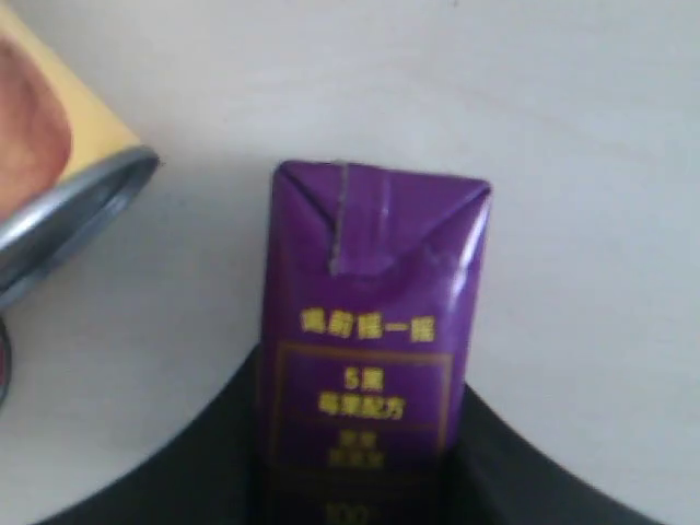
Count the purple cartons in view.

There is one purple carton.

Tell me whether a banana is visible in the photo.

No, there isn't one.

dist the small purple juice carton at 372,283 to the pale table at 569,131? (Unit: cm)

7.2cm

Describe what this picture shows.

A purple carton with yellow Chinese writing is seen from above between dark gripper fingers over a pale surface, with part of a metal-rimmed can at the left.

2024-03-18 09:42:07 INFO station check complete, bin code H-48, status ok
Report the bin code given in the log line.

H-48

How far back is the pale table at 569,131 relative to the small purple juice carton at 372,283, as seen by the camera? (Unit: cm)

4.8cm

